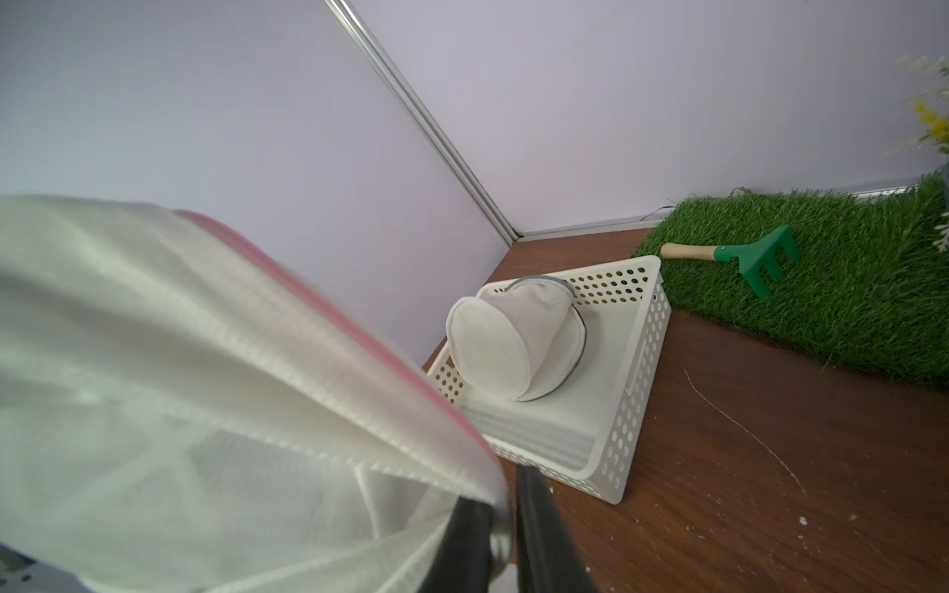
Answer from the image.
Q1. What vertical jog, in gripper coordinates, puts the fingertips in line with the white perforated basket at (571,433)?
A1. Down: 230 millimeters.

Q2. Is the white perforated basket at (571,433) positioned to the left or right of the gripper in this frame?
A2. Right.

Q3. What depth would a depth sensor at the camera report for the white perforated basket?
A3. ~405 millimeters.

